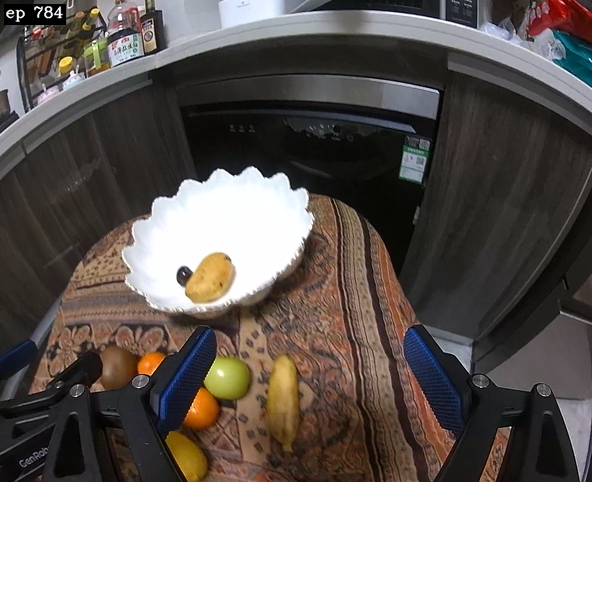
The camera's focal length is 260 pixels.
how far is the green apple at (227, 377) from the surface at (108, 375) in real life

Roughly 15 cm.

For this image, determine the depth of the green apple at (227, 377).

Roughly 21 cm.

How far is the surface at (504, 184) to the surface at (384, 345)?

Roughly 35 cm.

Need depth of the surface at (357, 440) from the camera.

Roughly 18 cm.

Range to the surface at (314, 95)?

Roughly 40 cm.

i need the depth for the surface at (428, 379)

Roughly 8 cm.

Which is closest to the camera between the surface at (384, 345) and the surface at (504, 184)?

The surface at (384, 345).

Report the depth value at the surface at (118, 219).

Roughly 53 cm.

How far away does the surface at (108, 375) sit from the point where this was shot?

Roughly 20 cm.

